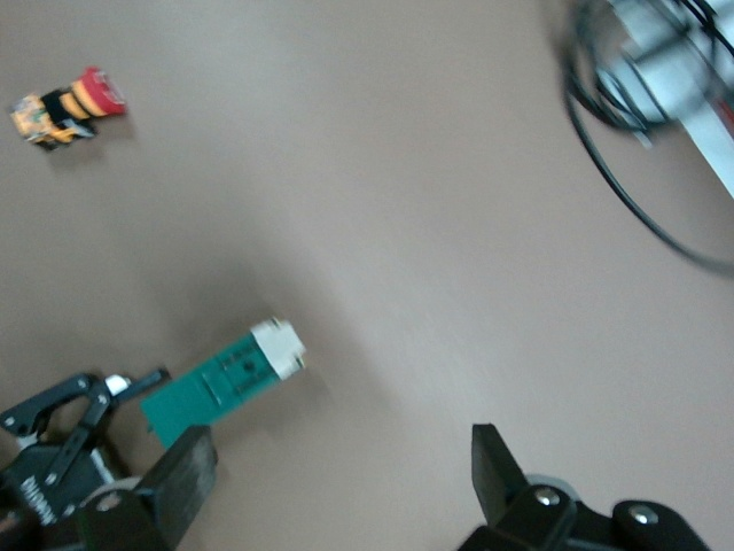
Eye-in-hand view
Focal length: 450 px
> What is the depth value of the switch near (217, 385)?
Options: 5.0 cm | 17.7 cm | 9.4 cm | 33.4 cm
33.4 cm
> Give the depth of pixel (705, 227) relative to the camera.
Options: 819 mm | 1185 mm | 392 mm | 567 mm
392 mm
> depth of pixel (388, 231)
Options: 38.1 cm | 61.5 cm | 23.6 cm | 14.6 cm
38.1 cm
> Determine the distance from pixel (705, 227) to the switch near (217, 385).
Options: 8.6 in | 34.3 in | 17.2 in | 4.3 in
17.2 in
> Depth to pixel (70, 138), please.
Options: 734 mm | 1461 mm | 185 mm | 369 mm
369 mm
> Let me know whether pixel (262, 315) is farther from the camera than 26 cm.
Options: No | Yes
Yes
